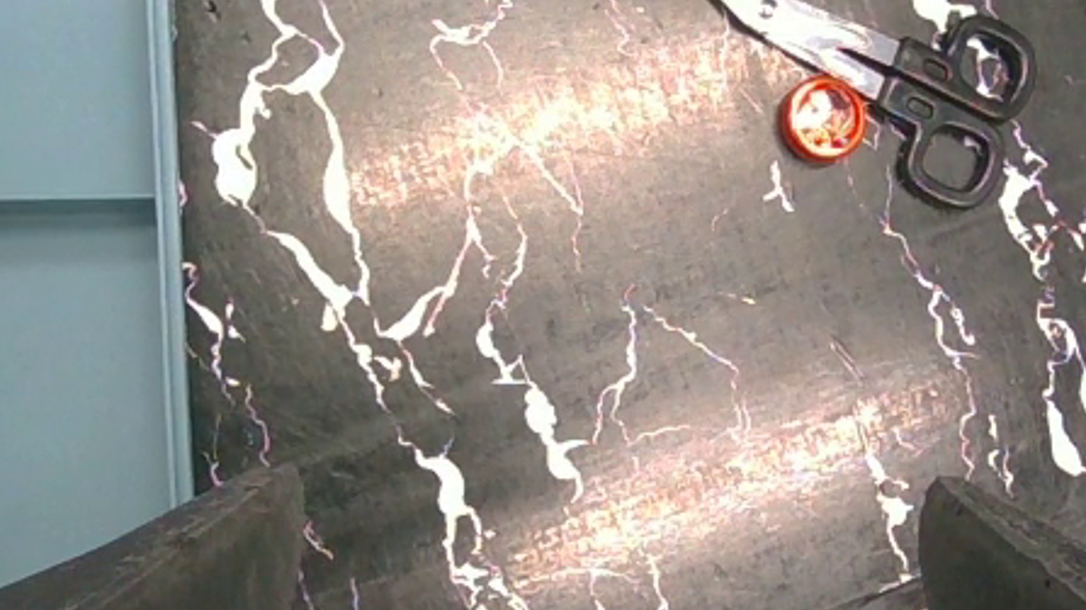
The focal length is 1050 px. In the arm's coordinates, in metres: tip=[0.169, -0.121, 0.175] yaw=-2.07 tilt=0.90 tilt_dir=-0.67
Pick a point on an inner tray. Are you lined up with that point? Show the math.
Inner tray: pixel (13, 23)
Going straight down, the gripper lands at: (496, 434)
Gap right in the image ≈ -0.131 m
Gap up in the image ≈ 0.112 m
Image right, in the arm's axes = (cos(yaw), sin(yaw)) = (cos(-2.07), sin(-2.07)) = (-0.479, -0.878)
Image up, in the arm's axes = (-sin(yaw), cos(yaw)) = (0.878, -0.479)
Move = gap right × image right + gap up × image up = -0.131 × (-0.479, -0.878) + 0.112 × (0.878, -0.479) = (0.161, 0.061) m
Goal = tip + move = (0.169, -0.121) + (0.161, 0.061) = (0.330, -0.060) m
Length of the move = √(0.161² + 0.061²) = 0.172 m
Lined up (within 0.02 m)? 0.172 ≥ 0.02, so no
